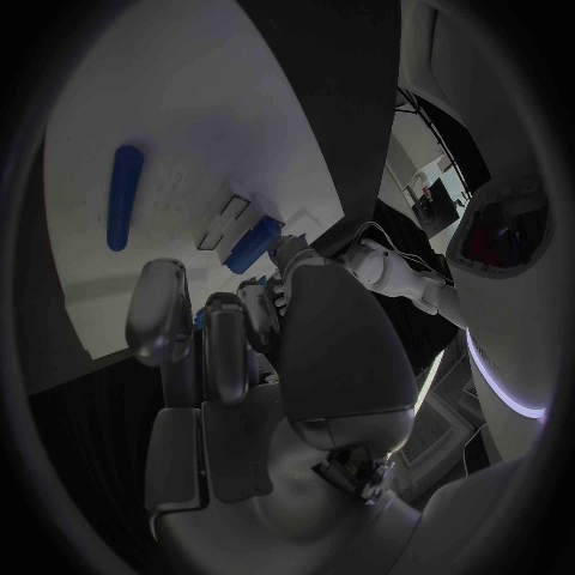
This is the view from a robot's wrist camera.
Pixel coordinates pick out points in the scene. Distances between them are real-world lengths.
need distance the spot at (x=386, y=187) to the spot at (x=392, y=192)
=> 67 mm
How far away from the viewer does the spot at (x=217, y=174) sit?
=> 90 mm
How far away does the spot at (x=234, y=262) sit from the point where this was shot?
=> 154 mm
